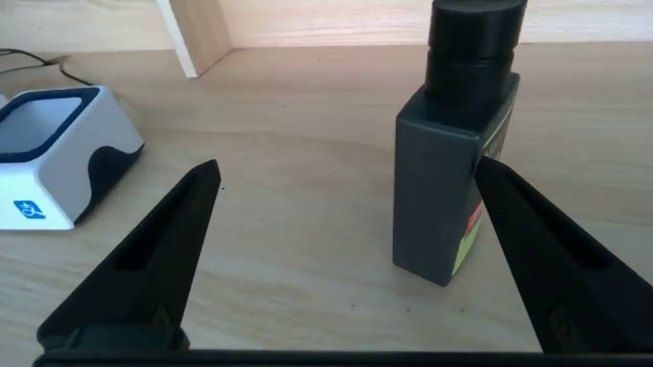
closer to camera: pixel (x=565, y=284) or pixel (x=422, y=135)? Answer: pixel (x=565, y=284)
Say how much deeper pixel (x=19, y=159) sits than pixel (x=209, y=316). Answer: roughly 3.3 cm
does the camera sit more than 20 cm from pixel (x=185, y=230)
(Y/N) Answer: N
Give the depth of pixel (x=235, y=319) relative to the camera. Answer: roughly 21.3 cm
